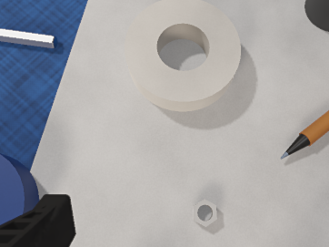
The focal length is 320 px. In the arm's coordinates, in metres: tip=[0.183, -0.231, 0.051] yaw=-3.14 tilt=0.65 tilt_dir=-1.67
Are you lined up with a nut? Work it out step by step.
Nut: pixel (212, 217)
Going straight down, the gripper lands at: (191, 214)
Error right in the image ≈ 0.011 m
Error up in the image ≈ -0.002 m
Image right, in the arm's axes = (cos(yaw), sin(yaw)) = (cos(-3.14), sin(-3.14)) = (-1.000, -0.002)
Image up, in the arm's axes = (-sin(yaw), cos(yaw)) = (0.002, -1.000)
Move = error right × image right + error up × image up = 0.011 × (-1.000, -0.002) + (-0.002) × (0.002, -1.000) = (-0.011, 0.002) m
Target = tip + move = (0.183, -0.231) + (-0.011, 0.002) = (0.172, -0.229) m
Distance to move = √((-0.011)² + 0.002²) = 0.011 m
Lined up (within 0.02 m)? 0.011 < 0.02, so yes
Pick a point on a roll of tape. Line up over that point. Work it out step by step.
Roll of tape: pixel (191, 27)
Going straight down, the gripper lands at: (191, 214)
Error right in the image ≈ -0.003 m
Error up in the image ≈ 0.111 m
Image right, in the arm's axes = (cos(yaw), sin(yaw)) = (cos(-3.14), sin(-3.14)) = (-1.000, -0.002)
Image up, in the arm's axes = (-sin(yaw), cos(yaw)) = (0.002, -1.000)
Move = error right × image right + error up × image up = -0.003 × (-1.000, -0.002) + 0.111 × (0.002, -1.000) = (0.003, -0.111) m
Target = tip + move = (0.183, -0.231) + (0.003, -0.111) = (0.186, -0.342) m
Distance to move = √(0.003² + (-0.111)²) = 0.111 m
Lined up before the move (within 0.02 m)? 0.111 ≥ 0.02, so no
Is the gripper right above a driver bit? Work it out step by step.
Driver bit: pixel (24, 38)
Going straight down, the gripper lands at: (191, 214)
Error right in the image ≈ -0.107 m
Error up in the image ≈ 0.104 m
Image right, in the arm's axes = (cos(yaw), sin(yaw)) = (cos(-3.14), sin(-3.14)) = (-1.000, -0.002)
Image up, in the arm's axes = (-sin(yaw), cos(yaw)) = (0.002, -1.000)
Move = error right × image right + error up × image up = -0.107 × (-1.000, -0.002) + 0.104 × (0.002, -1.000) = (0.107, -0.104) m
Target = tip + move = (0.183, -0.231) + (0.107, -0.104) = (0.290, -0.335) m
Distance to move = √(0.107² + (-0.104)²) = 0.149 m
Lined up (within 0.02 m)? 0.149 ≥ 0.02, so no
